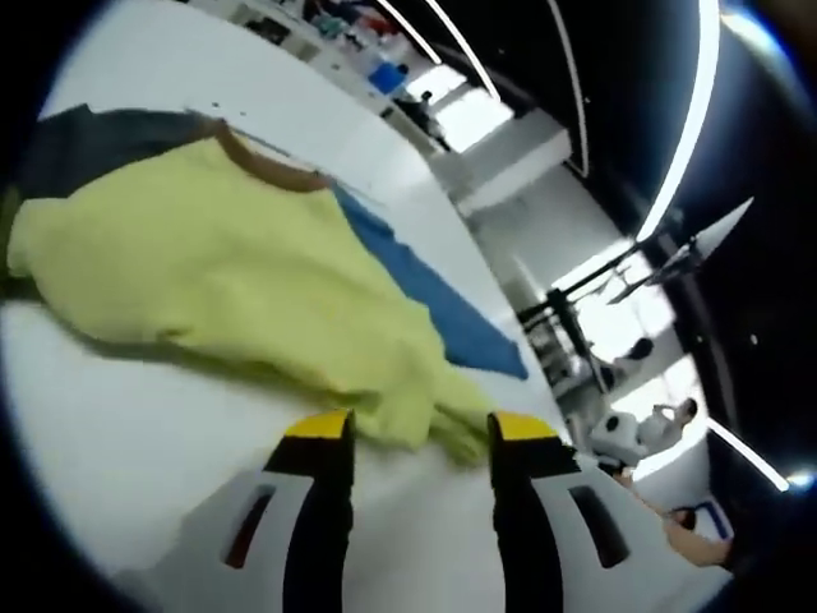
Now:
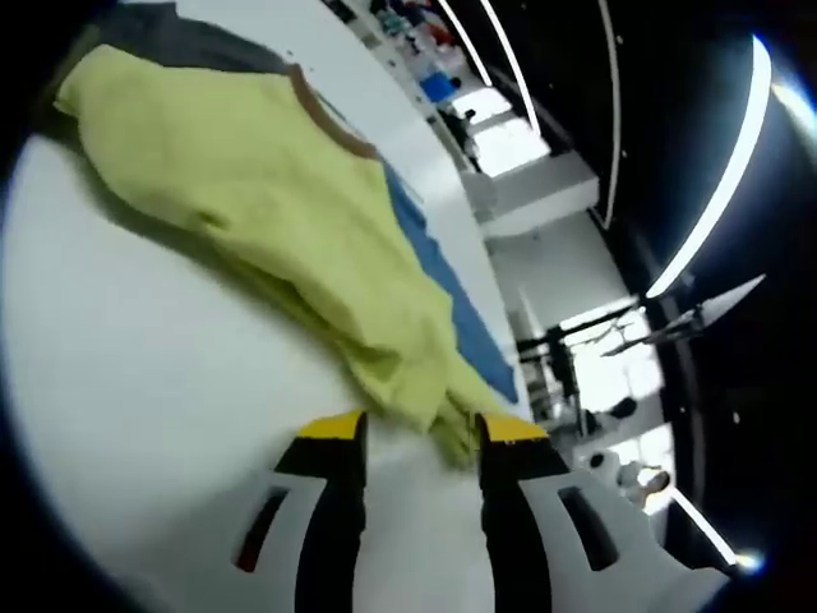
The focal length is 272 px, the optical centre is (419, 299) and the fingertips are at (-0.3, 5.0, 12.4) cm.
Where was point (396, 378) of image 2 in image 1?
[382, 411]
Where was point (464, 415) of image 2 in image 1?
[461, 423]
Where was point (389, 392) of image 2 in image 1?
[377, 426]
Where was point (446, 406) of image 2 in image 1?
[439, 418]
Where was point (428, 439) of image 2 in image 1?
[426, 449]
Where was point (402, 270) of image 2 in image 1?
[371, 301]
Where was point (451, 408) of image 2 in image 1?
[445, 418]
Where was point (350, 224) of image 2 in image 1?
[306, 274]
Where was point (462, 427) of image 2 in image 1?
[462, 432]
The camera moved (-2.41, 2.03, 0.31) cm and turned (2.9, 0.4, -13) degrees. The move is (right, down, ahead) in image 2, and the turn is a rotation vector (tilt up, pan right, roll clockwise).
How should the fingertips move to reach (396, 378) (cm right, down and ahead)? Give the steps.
Same point in image 1: (382, 411)
Lens distortion: too large to triangulate
Depth ≈ 13.7 cm
Right of the camera = (x - centre x) * depth / focal length = (396 - 419) * 13.7 / 272 = -1.2 cm
Down from the camera = (y - centre y) * depth / focal length = (378 - 299) * 13.7 / 272 = 4.0 cm
From the fingertips = (right, down, depth) - fingertips = (-1.2, 4.0, 13.7) - (-0.3, 5.0, 12.4) = (-0.9, -1.0, 1.3) cm
Between the fingers? maybe
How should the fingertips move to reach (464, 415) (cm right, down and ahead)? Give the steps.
Same point in image 1: (461, 423)
Lens distortion: small
Without the rotation = (461, 423) rotated by (-2.9, -0.4, 13) degrees = (429, 446)
Parallax in x = 429 - 464 = -35 px
Pixels from centre = 429 - 419 = 10 px
Depth = (focal length * move right - pixels from centre * move ahead) / parallax = (272 * (-2.41) - 10 * 0.31) / (-35) = (-655.52 - 3.1) / (-35) = -658.62 / (-35) = 18.8 cm
Right of the camera ≈ 3.4 cm
Down from the camera ≈ 8.6 cm
From the fingertips = (right, down, depth) - fingertips = (3.4, 8.6, 18.8) - (-0.3, 5.0, 12.4) = (3.7, 3.6, 6.4) cm
Between the fingers? no
